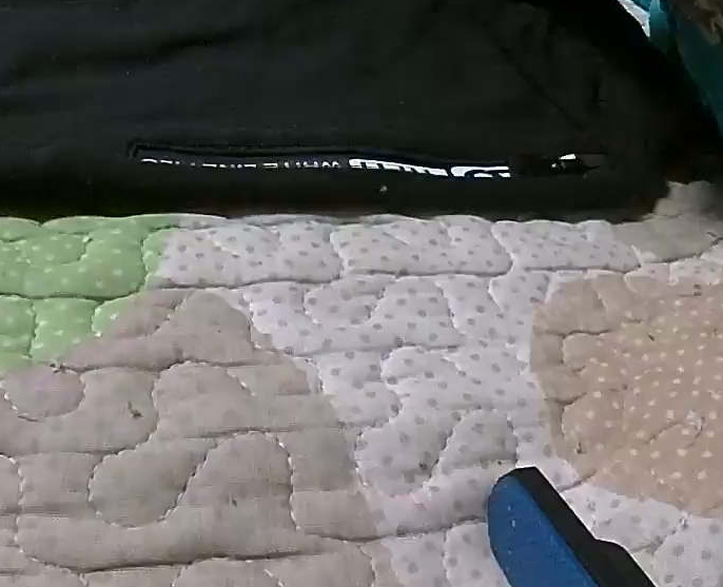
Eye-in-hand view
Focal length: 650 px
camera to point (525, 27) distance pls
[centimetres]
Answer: Approximately 22.9 centimetres.
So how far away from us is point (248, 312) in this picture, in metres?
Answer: It's 0.133 metres away.
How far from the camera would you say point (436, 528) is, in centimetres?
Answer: 10.6 centimetres or so.
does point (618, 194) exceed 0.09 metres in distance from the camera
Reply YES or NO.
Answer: YES
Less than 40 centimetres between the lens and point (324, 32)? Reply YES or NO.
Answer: YES
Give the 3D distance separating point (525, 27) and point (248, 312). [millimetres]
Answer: My estimate is 168 millimetres.
